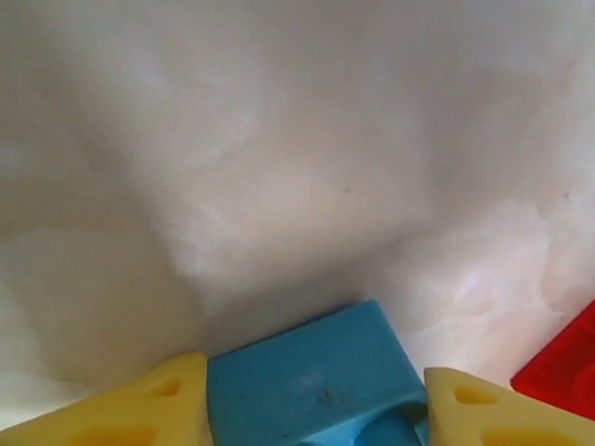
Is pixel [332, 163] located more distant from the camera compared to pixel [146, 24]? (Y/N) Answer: Y
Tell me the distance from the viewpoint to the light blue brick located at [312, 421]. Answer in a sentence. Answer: The z-distance from the camera to the light blue brick located at [312, 421] is 84 mm.
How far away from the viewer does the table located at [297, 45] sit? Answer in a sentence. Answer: The z-distance from the camera to the table located at [297, 45] is 68 mm.
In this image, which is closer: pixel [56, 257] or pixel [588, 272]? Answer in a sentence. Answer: Between pixel [588, 272] and pixel [56, 257], the nearer to the camera turns out to be pixel [56, 257].
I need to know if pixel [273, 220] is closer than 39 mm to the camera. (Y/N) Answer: N
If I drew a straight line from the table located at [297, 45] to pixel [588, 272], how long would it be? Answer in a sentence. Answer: The distance from the table located at [297, 45] to pixel [588, 272] is 94 mm.
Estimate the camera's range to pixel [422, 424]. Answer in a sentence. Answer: The camera is separated from pixel [422, 424] by 88 mm.
